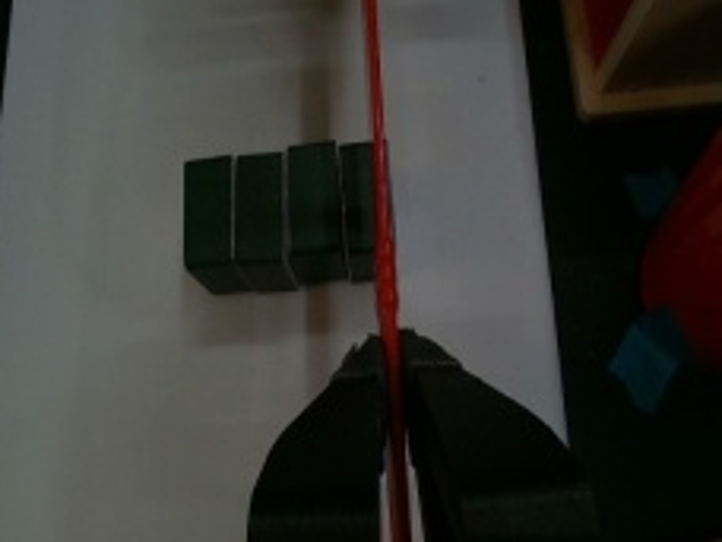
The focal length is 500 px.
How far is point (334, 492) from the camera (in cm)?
7.4
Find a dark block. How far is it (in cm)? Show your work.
Pixel: (261, 223)
Edge pixels: (235, 226), (285, 221)
Size in pixels = √((285 − 235)² + (226 − 221)²) = 50 px
Real size ≈ 2.0 cm
Depth = focal length × real size ÷ size in pixels = 500 × 2.0 ÷ 50 = 20.0 cm
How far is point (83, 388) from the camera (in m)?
0.226
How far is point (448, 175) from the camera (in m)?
0.239
